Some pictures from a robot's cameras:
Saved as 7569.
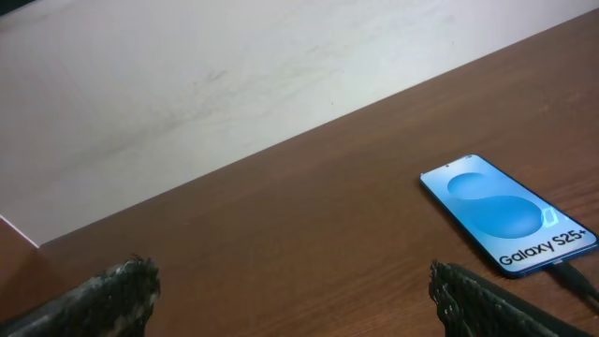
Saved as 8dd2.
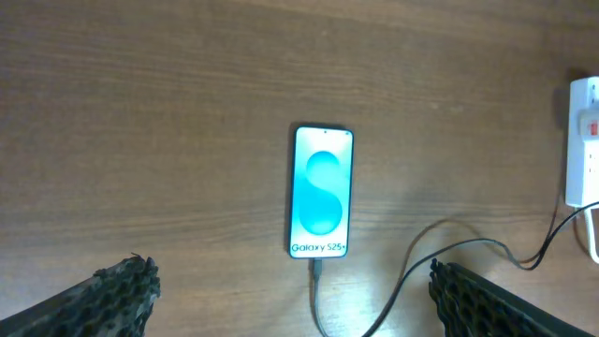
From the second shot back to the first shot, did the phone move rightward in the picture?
yes
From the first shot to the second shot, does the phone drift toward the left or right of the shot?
left
